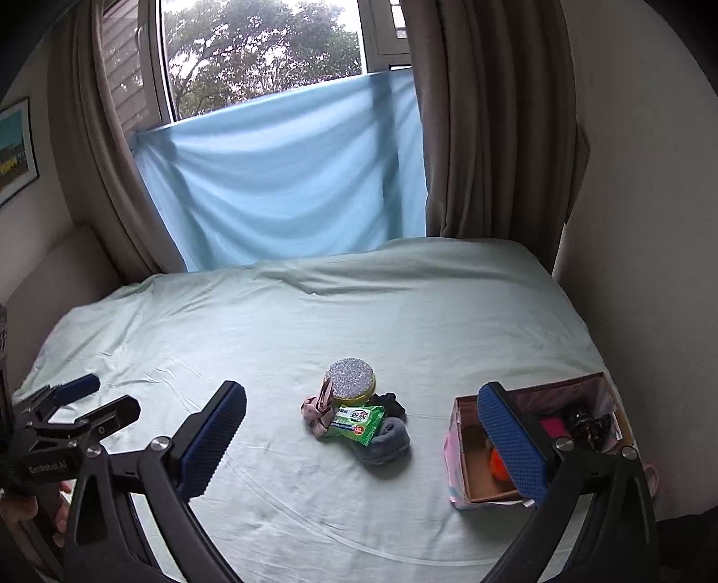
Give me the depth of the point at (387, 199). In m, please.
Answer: 0.990
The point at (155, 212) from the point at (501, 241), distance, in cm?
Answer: 133.4
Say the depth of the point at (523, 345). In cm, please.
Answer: 53.1
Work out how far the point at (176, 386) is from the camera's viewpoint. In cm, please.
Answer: 56.0
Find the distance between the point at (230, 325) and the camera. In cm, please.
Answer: 71.0
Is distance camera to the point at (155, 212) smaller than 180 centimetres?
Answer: yes
